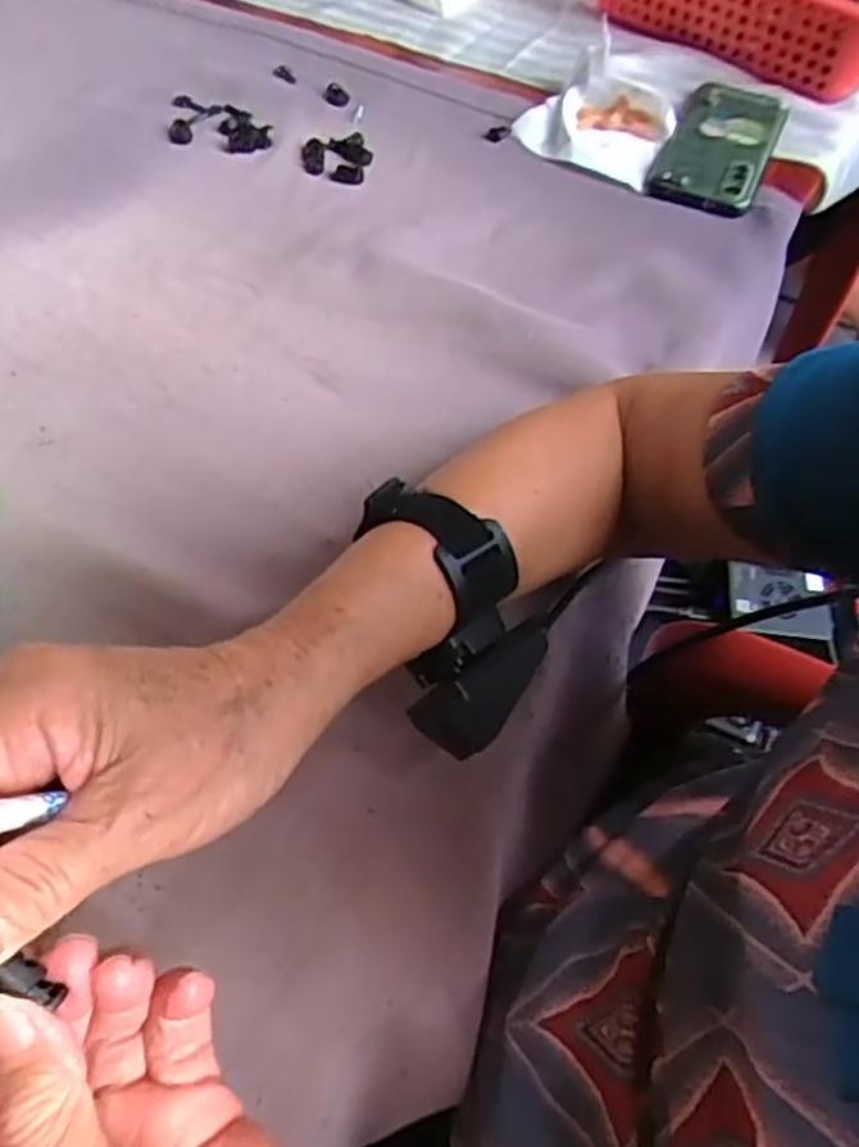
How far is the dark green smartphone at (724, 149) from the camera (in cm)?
63.2
